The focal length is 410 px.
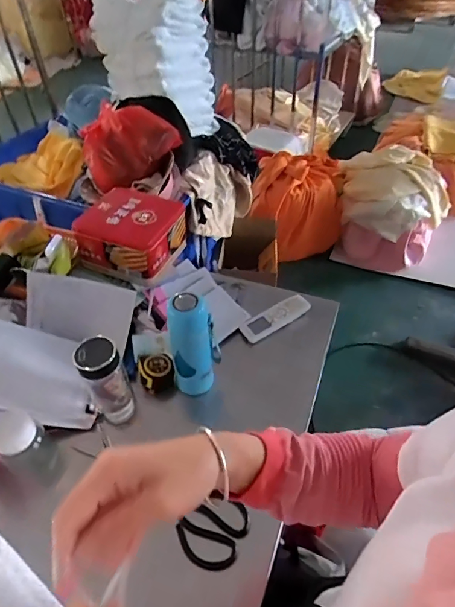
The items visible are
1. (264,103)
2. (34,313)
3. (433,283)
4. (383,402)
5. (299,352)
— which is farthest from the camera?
(264,103)

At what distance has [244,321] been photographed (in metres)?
0.88

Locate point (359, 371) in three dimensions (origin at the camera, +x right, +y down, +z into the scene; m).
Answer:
(0.518, 0.269, 1.609)

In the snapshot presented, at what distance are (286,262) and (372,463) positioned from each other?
1.75 meters

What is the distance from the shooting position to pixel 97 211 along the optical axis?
0.86 meters

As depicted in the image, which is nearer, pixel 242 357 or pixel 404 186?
pixel 242 357

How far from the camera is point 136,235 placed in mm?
821

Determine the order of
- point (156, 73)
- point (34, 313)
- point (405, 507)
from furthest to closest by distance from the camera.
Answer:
point (156, 73) → point (34, 313) → point (405, 507)

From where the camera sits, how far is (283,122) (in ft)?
8.21

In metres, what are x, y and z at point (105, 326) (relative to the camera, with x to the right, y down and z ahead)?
(-0.239, 0.046, 0.803)

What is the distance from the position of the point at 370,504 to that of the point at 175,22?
1396 mm

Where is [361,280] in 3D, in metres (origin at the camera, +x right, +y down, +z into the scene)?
(0.682, -0.118, 2.087)

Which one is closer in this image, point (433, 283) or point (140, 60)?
point (140, 60)

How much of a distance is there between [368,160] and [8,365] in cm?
193.8

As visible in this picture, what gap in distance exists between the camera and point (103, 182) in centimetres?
115.9

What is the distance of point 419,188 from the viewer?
2.02 metres

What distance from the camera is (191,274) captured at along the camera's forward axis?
0.93 metres

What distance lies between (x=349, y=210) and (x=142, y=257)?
1.53 m

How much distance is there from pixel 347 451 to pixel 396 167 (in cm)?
192.5

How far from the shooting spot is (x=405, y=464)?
1.099ft

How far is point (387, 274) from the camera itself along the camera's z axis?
2.16 m

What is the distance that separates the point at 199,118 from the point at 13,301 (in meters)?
0.93

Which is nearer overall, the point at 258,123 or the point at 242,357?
the point at 242,357
